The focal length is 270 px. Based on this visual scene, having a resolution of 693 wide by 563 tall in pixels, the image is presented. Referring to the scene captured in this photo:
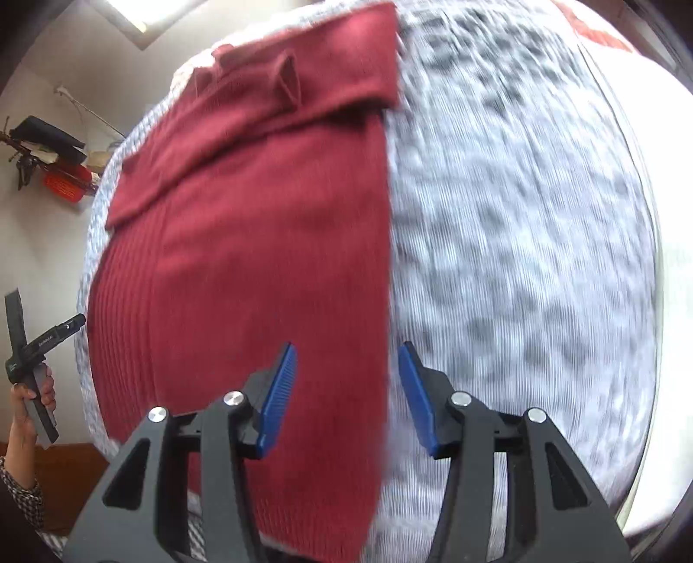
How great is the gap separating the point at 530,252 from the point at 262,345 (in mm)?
225

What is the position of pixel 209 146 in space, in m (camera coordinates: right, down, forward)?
(-0.148, -0.150, 0.228)

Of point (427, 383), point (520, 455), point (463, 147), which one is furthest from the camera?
point (463, 147)

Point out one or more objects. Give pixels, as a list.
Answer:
- sleeve cuff [287,80]

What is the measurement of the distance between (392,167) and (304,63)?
0.587 feet

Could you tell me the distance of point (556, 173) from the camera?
0.552ft

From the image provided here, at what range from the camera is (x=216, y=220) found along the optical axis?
0.217 m

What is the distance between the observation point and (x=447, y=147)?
190mm

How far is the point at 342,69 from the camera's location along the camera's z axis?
0.706 feet

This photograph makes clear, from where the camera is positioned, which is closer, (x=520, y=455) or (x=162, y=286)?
(x=520, y=455)

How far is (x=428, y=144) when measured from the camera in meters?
0.194

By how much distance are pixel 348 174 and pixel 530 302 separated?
17.6cm

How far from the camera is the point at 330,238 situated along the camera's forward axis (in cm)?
19.9

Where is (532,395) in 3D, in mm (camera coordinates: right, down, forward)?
(140, 83, 154)

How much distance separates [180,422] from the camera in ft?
0.243

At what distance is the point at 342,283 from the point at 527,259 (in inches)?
5.79

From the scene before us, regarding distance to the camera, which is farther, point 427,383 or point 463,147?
point 463,147

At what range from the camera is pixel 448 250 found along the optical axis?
185 millimetres
